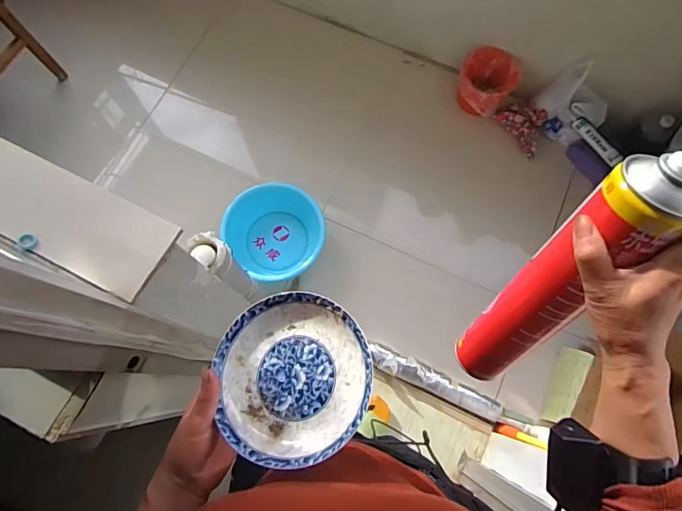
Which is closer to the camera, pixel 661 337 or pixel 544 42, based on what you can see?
pixel 661 337

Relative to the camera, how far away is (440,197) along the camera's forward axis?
2339 millimetres

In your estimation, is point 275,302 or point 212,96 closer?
point 275,302

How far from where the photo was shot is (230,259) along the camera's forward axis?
3.030 ft

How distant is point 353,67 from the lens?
2197 mm

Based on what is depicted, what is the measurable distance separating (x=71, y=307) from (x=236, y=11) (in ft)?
6.305

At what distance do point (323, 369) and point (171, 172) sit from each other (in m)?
2.221

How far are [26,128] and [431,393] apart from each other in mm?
1516

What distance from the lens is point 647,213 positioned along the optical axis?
28.6cm

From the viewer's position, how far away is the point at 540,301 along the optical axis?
383 millimetres

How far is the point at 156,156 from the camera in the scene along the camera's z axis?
7.469ft

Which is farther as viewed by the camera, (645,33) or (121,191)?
(121,191)

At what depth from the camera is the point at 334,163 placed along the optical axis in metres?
2.475

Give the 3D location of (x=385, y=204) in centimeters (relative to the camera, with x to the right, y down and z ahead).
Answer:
(26.2, -30.1, 250.7)

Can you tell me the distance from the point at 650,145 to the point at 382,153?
129.4 cm

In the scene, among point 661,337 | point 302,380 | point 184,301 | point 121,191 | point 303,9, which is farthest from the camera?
point 121,191

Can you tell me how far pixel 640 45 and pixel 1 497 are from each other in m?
2.462

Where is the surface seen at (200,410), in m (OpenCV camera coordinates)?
(-0.125, 0.138, 0.377)

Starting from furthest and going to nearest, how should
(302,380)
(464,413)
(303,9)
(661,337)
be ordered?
(303,9) > (464,413) > (302,380) > (661,337)

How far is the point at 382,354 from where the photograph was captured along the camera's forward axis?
4.380ft

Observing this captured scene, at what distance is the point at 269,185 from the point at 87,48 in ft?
4.761

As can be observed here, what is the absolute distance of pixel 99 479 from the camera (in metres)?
1.160

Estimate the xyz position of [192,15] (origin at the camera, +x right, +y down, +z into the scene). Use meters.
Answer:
(-0.761, -1.232, 2.183)
